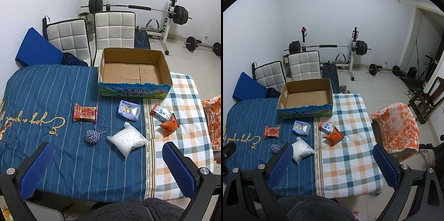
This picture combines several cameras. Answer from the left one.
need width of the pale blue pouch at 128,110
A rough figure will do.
I'd estimate 91mm.

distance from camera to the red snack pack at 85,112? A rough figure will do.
That's 525mm.

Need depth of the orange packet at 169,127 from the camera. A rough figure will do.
Looks like 483mm.

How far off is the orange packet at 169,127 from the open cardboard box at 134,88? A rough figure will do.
212mm or so.

